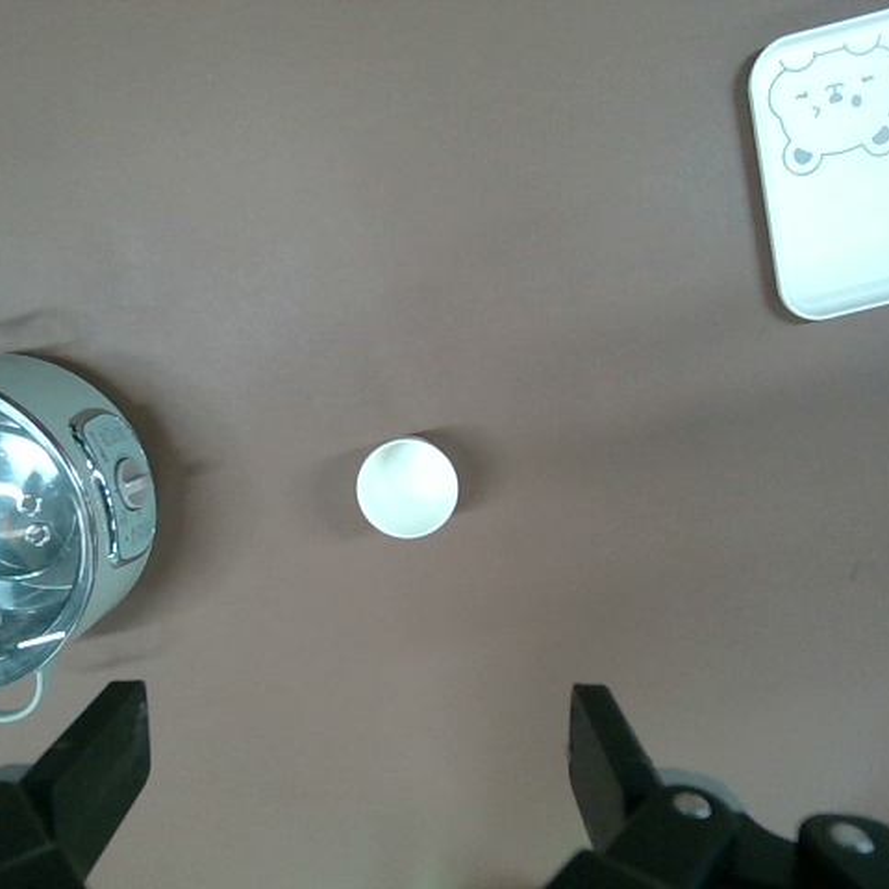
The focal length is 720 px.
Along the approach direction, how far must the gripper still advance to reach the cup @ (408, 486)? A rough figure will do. 15 inches
